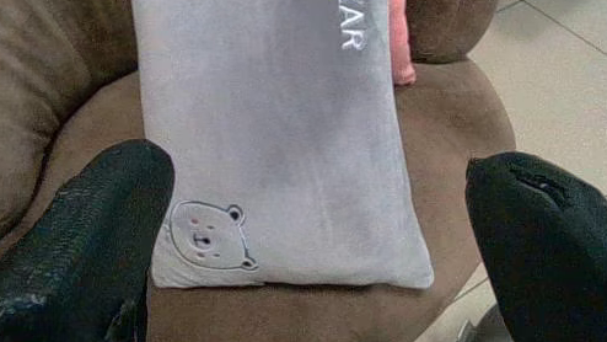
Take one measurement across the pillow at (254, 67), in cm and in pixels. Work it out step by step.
True size ≈ 22.5 cm
Edges: (142, 80), (388, 53)
Apparent size = √((388 − 142)² + (80 − 53)²) = 247 px
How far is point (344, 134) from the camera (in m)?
0.435
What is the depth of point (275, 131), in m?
0.433
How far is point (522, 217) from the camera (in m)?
0.082
